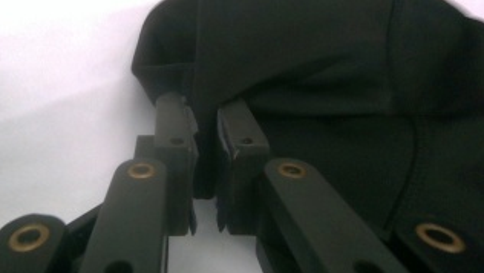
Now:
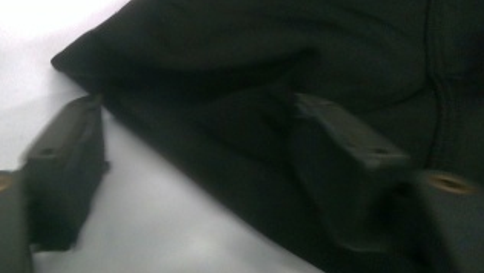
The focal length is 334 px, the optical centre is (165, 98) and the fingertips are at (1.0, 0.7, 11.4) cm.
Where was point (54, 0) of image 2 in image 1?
[51, 51]
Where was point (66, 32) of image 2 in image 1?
[65, 82]
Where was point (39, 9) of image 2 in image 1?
[38, 61]
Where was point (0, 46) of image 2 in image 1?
[6, 100]
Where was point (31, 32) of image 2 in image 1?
[33, 85]
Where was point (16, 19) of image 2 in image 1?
[17, 71]
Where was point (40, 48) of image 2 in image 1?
[43, 99]
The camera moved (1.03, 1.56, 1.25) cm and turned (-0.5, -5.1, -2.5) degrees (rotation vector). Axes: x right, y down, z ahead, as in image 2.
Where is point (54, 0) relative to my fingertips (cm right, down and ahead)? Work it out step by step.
Same point in image 1: (51, 51)
Lens distortion: small
With the camera's turn undone = (51, 51) rotated by (0.5, 5.1, 2.5) degrees = (85, 45)
Shift in y = 45 − 0 = 45 px
Pixels from centre = 45 − 98 = -53 px
Depth = (focal length × move down − pixels from centre × move ahead) / shift = (334 × 1.56 − (-53) × 1.25) / 45 = (521.04 − (-66.25)) / 45 = 587.29 / 45 = 13.1 cm
Right of the camera = (x − centre x) × depth / focal length = (54 − 165) × 13.1 / 334 = -4.4 cm
Down from the camera = (y − centre y) × depth / focal length = (0 − 98) × 13.1 / 334 = -3.8 cm
From the fingertips = (right, down, depth) − fingertips = (-4.4, -3.8, 13.1) − (1.0, 0.7, 11.4) = (-5.4, -4.5, 1.7) cm
If I closed now, would that point be between the fingertips? no
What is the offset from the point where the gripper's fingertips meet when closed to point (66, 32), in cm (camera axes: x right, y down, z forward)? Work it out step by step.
Same point in image 1: (65, 82)
Lens distortion: small
With the camera's turn undone = (65, 82) rotated by (0.5, 5.1, 2.5) degrees = (97, 76)
Shift in y = 76 − 32 = 44 px
Pixels from centre = 76 − 98 = -22 px
Depth = (focal length × move down − pixels from centre × move ahead) / shift = (334 × 1.56 − (-22) × 1.25) / 44 = (521.04 − (-27.5)) / 44 = 548.54 / 44 = 12.5 cm
Right of the camera = (x − centre x) × depth / focal length = (66 − 165) × 12.5 / 334 = -3.7 cm
Down from the camera = (y − centre y) × depth / focal length = (32 − 98) × 12.5 / 334 = -2.5 cm
From the fingertips = (right, down, depth) − fingertips = (-3.7, -2.5, 12.5) − (1.0, 0.7, 11.4) = (-4.7, -3.2, 1.1) cm
If I closed now, would that point be between the fingertips? no
